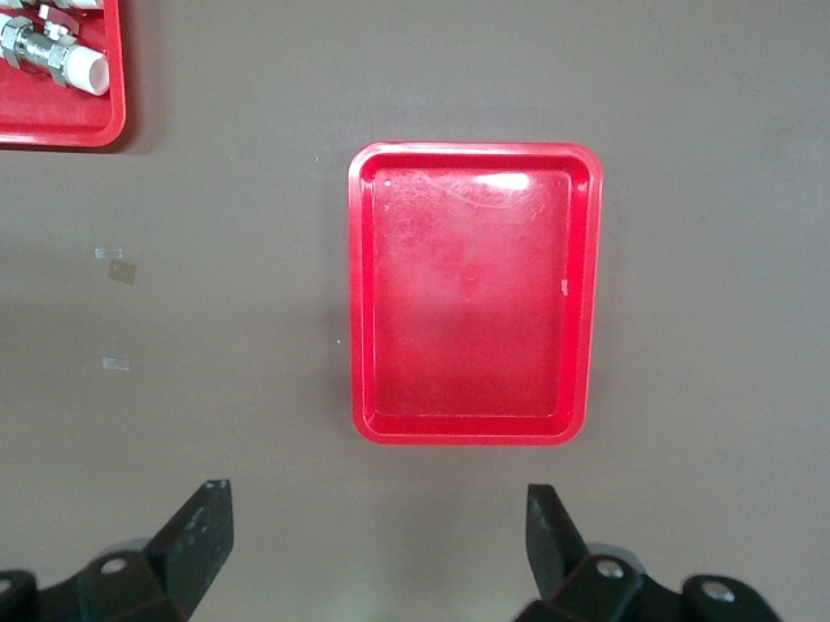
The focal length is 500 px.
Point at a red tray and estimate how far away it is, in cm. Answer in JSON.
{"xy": [474, 296], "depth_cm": 56.8}
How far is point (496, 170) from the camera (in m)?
0.541
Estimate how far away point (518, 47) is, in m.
0.518
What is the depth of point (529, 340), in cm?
57.7
